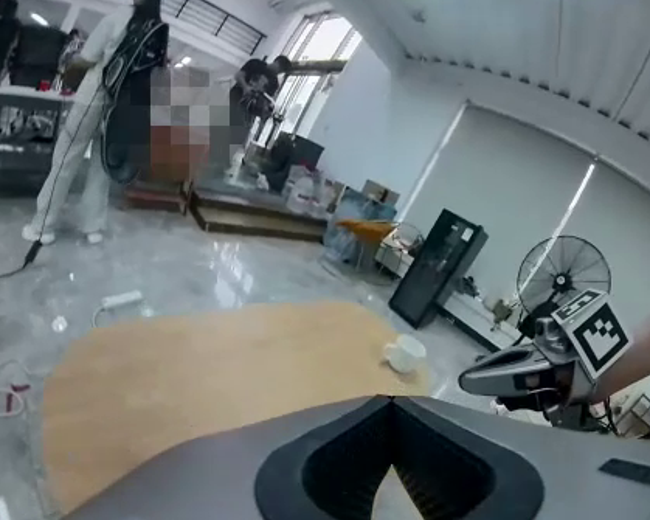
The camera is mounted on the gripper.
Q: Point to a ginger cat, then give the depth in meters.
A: There isn't a ginger cat in this view.
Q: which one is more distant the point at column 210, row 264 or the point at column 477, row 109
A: the point at column 477, row 109
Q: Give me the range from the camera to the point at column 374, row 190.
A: about 3.31 m
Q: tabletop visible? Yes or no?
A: yes
